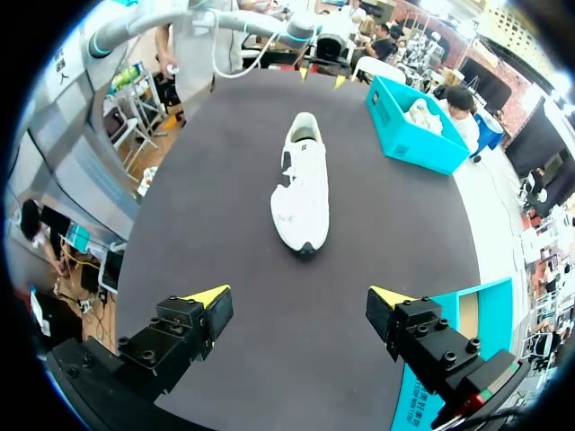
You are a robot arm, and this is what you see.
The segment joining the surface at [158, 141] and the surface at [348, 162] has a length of 78.4 in.
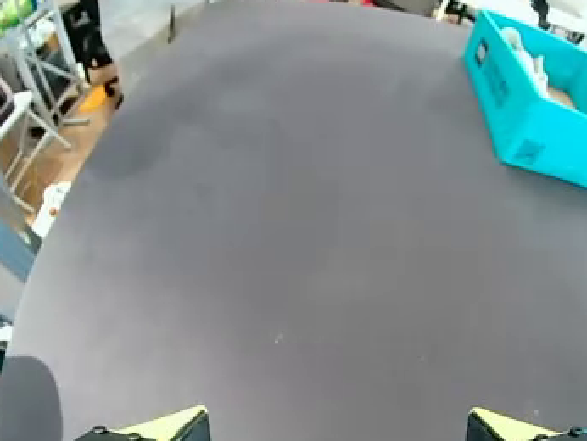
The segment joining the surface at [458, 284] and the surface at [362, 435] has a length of 8.0 in.
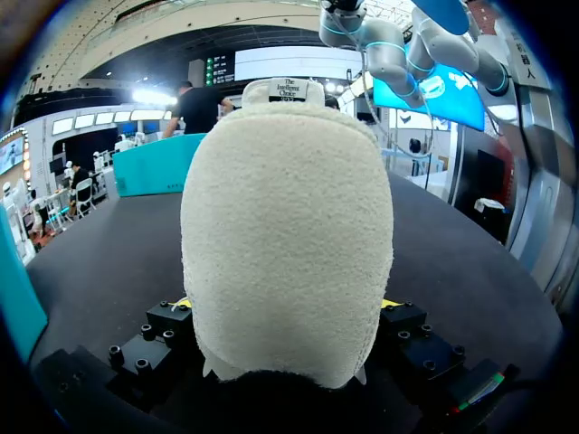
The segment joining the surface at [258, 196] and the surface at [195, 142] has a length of 18.4 in.
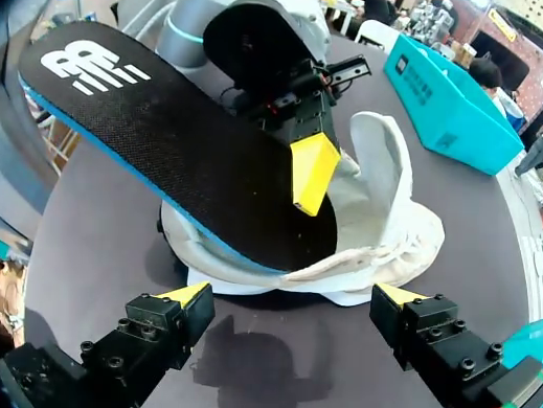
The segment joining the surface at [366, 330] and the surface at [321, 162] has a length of 7.4 in.
